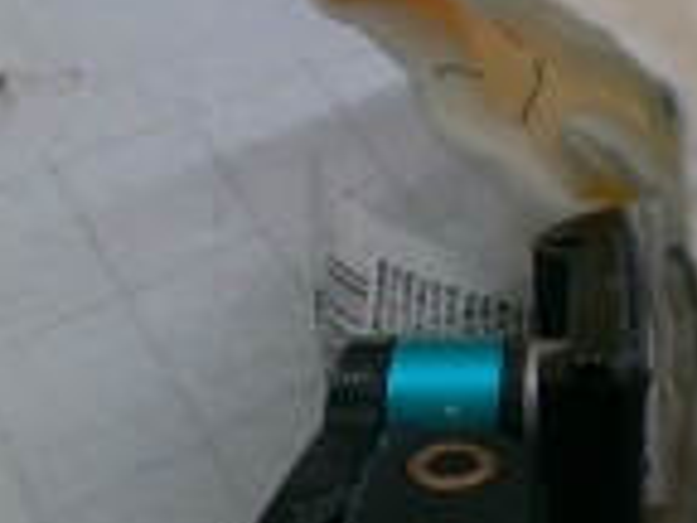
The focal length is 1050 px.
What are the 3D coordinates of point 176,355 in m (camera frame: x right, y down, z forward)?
(-0.020, 0.012, 0.137)

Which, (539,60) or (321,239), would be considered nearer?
(539,60)

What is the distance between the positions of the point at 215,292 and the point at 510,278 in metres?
0.041

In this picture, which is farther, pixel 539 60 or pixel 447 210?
pixel 447 210

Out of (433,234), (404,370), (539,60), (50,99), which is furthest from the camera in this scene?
(50,99)

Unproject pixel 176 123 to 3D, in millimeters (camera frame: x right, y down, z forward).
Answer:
(-23, -20, 159)

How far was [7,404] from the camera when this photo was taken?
0.440ft

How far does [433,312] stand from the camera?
116 mm

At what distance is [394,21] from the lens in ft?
0.411

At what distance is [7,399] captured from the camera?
0.134 m

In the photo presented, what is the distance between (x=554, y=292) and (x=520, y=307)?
21 mm

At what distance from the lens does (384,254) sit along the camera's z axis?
0.122 meters

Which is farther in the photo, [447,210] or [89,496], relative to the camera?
[447,210]

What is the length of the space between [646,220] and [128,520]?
0.219 ft

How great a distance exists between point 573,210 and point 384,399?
50mm

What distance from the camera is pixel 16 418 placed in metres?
0.133

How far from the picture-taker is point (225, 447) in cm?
13.0

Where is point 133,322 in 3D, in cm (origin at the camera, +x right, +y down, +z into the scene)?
(-2.6, 0.8, 14.0)

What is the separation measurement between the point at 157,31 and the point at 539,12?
0.251 feet

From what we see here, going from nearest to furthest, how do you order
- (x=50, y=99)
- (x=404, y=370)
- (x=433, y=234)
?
(x=404, y=370), (x=433, y=234), (x=50, y=99)

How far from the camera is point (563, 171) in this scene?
12.4 cm

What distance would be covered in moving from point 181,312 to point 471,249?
3.8cm

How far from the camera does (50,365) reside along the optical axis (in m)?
0.137
